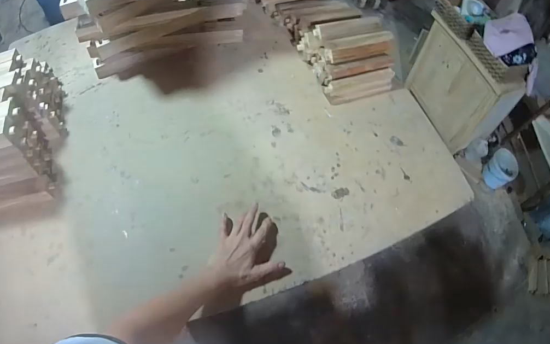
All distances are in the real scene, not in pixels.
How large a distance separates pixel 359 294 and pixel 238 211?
3.192 feet

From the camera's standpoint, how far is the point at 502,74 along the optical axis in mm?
1293

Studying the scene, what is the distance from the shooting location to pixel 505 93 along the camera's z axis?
1.367 metres

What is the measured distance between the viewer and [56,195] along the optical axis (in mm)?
665

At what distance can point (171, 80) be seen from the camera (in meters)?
0.854

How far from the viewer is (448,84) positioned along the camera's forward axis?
1.684 meters

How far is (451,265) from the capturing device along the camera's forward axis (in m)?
1.486

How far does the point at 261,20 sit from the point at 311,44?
239 millimetres

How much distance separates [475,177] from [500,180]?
0.170m

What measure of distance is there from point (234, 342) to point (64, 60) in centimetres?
119.8

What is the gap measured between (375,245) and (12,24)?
117.14 inches

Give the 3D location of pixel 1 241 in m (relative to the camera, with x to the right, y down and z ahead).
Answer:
(-0.636, 0.182, 0.591)

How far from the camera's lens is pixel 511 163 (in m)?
1.679

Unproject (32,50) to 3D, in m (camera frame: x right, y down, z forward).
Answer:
(-0.831, -0.419, 0.888)

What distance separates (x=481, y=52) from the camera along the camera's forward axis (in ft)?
4.432

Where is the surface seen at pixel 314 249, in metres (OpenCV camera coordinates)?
(0.086, 0.162, 0.696)

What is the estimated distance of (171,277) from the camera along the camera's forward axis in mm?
638
